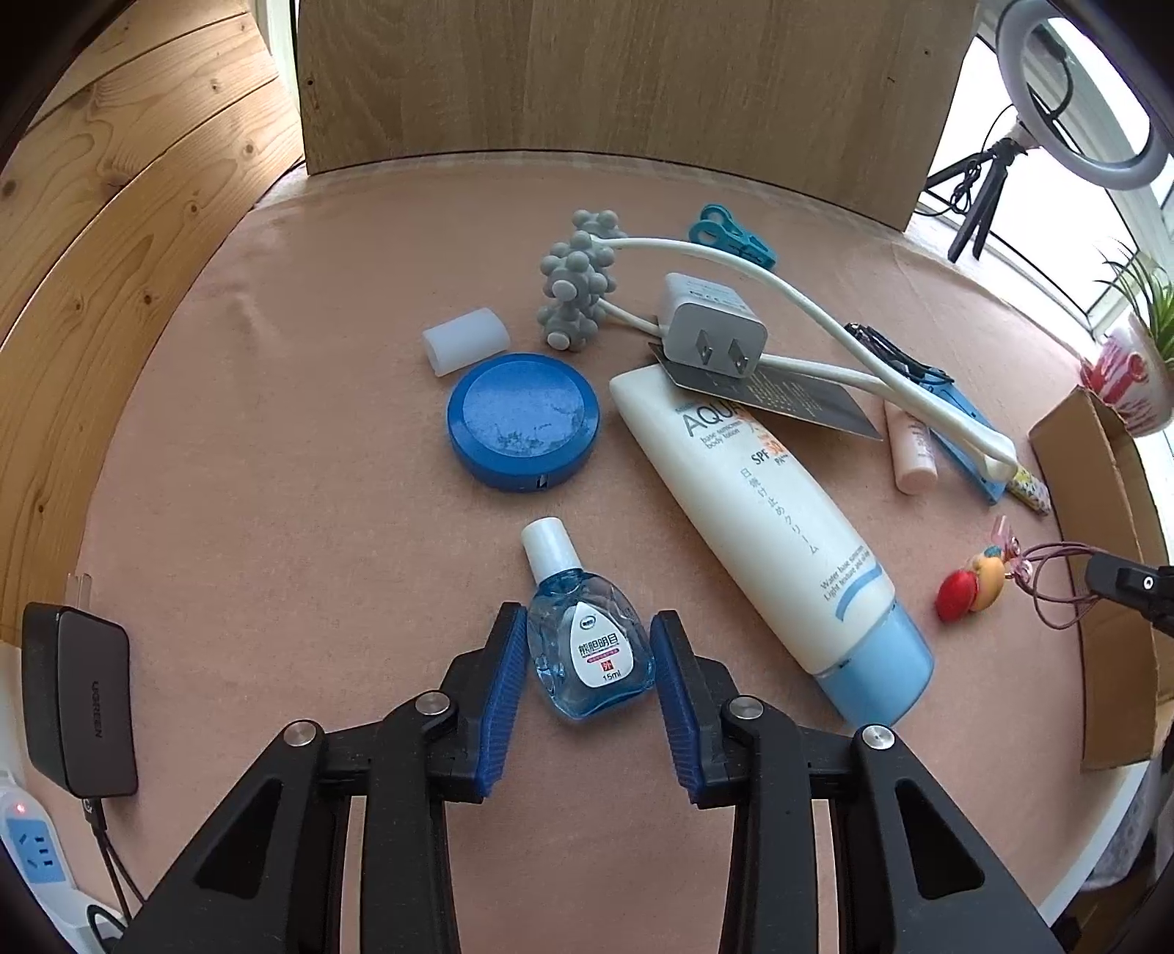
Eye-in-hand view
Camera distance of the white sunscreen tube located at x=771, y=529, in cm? I'd say 12.0 cm.
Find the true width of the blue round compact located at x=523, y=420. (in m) 0.049 m wide.
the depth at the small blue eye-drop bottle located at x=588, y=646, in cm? Maybe 11.1 cm.
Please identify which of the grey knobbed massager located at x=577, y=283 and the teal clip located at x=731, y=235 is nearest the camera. The nearer one is the grey knobbed massager.
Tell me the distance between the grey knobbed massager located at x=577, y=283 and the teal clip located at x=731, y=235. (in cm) Roughly 12.8 cm.
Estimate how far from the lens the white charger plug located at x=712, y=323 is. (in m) It's 0.145 m away.
